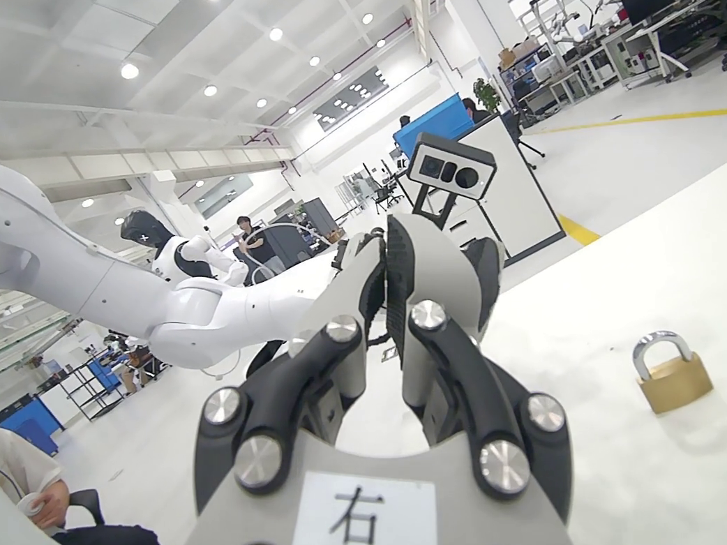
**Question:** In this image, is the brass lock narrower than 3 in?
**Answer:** yes

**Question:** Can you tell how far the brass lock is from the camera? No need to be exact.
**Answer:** 9 in

